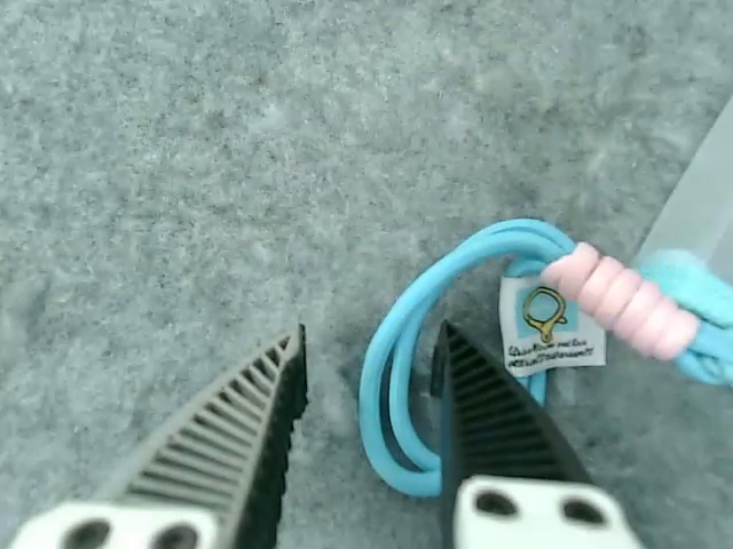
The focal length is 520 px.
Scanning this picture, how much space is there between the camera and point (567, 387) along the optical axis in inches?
5.49

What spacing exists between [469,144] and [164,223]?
0.299 feet

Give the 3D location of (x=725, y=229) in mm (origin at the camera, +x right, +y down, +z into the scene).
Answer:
(102, -14, 146)

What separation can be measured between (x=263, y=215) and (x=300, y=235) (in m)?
0.01

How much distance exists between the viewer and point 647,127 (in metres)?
0.15

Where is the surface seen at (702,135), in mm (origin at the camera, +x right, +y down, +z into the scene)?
(99, -42, 151)

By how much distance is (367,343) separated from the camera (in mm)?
142

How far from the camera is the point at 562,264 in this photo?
0.393 feet

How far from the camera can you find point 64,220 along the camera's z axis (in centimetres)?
14.8

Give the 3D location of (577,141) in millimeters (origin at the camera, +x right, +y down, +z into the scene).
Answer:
(62, -40, 152)

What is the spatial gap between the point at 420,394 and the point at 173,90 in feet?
0.38

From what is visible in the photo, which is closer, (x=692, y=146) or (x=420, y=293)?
(x=420, y=293)

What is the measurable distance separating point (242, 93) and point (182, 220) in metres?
0.04

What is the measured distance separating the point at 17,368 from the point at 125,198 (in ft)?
0.18

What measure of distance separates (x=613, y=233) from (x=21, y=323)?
0.17 metres

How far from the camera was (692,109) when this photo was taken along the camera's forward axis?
0.502ft

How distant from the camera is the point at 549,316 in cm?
14.2

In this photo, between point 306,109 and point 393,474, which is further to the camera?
point 306,109

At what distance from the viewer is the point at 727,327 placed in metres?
0.11

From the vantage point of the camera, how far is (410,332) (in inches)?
5.22

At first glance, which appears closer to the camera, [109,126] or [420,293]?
[420,293]
